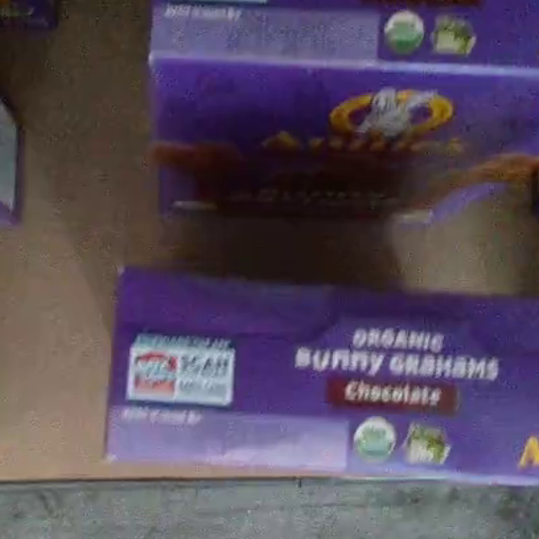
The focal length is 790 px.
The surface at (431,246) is 0.0 centimetres above the tabletop.
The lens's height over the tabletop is 39.1 centimetres.
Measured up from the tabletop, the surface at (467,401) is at 20.5 centimetres.
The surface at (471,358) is 20.5 centimetres above the tabletop.
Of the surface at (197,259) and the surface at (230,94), the surface at (197,259) is lower.
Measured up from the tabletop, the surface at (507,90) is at 19.0 centimetres.
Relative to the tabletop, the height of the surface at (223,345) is 20.3 centimetres.
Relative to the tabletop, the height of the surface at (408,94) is 18.5 centimetres.
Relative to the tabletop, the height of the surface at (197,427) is 20.2 centimetres.
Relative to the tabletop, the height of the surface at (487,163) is 12.3 centimetres.
